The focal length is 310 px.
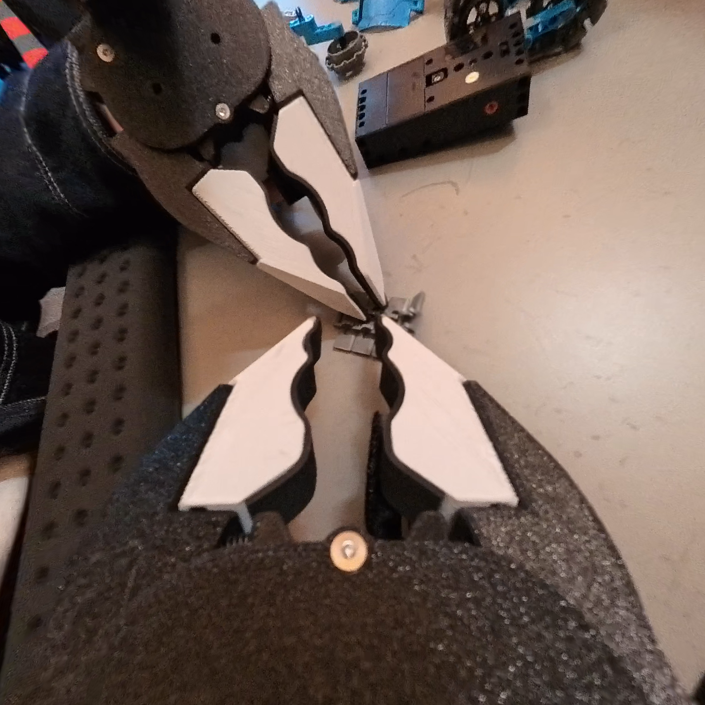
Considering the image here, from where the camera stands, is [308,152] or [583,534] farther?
[308,152]

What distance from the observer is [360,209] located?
15.2 cm

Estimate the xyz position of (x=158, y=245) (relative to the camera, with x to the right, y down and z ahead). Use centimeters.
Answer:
(-15.6, -8.6, 25.2)

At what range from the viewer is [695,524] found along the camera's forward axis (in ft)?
0.371

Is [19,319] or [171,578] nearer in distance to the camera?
[171,578]

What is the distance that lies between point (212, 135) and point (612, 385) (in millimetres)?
206

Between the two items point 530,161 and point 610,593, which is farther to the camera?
point 530,161

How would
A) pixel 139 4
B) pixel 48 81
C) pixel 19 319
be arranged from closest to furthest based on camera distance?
pixel 139 4 < pixel 48 81 < pixel 19 319

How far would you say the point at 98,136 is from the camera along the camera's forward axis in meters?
0.194

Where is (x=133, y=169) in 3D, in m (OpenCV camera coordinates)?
(-0.147, -0.123, 0.209)

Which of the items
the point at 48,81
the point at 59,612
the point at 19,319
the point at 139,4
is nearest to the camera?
the point at 59,612

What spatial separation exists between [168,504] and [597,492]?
15.0 centimetres

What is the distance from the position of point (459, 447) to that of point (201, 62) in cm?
17.1

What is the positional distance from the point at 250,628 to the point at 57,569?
0.639ft

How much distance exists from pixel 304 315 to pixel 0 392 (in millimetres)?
268

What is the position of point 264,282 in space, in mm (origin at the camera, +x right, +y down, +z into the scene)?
(-62, -49, 221)

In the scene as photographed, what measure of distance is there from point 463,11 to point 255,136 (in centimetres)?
17.8

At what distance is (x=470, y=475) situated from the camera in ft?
0.222

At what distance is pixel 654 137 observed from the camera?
17.2 cm

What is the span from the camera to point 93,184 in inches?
8.82

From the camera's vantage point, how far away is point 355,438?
16.2 cm

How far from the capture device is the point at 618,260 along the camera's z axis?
6.08 inches

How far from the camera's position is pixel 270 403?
0.284 feet
